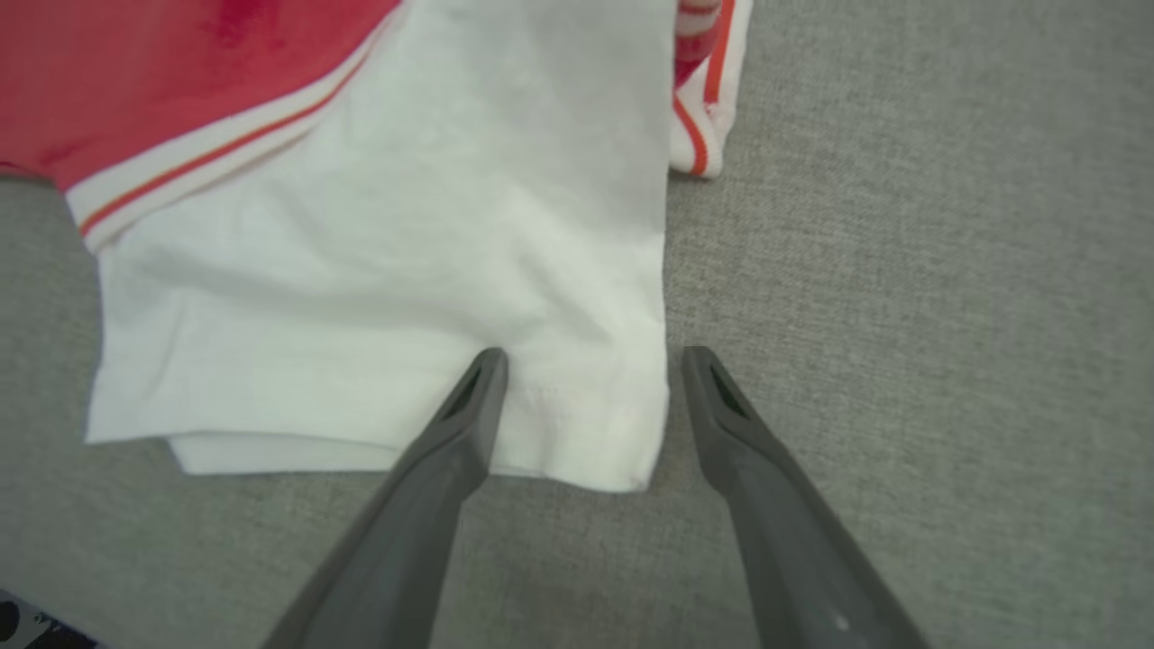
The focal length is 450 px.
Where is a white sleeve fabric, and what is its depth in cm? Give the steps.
Location: (443, 233)
Opposite edges: (120, 234), (662, 246)
Size in the image = √((662 - 120)² + (246 - 234)²) = 542 px
Real size ≈ 12.2 cm
Distance from the camera = focal length × real size / size in the image = 450 × 12.2 / 542 = 10.1 cm
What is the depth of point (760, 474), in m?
0.071
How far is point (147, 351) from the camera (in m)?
0.097
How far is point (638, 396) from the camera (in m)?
0.094
